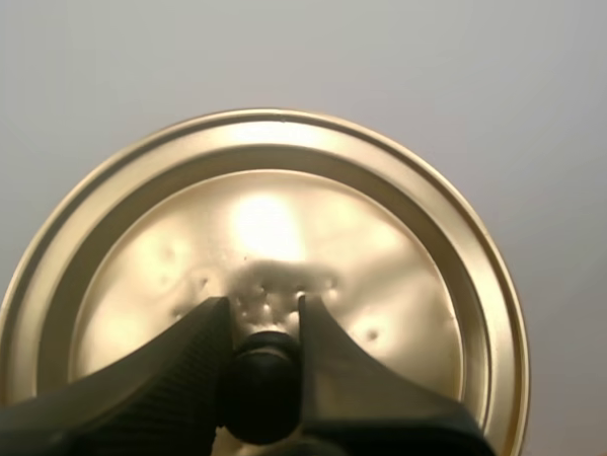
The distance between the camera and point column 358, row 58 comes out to 331 millimeters.
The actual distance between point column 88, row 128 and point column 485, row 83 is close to 341 millimeters.
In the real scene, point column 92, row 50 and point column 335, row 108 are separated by 208 millimeters, point to point.
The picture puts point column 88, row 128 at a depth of 331 millimeters.
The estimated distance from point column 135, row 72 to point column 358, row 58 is 187 millimeters.
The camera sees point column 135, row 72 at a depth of 329 millimeters.
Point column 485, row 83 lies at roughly 337 millimeters from the camera.
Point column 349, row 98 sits 333 millimeters from the camera.
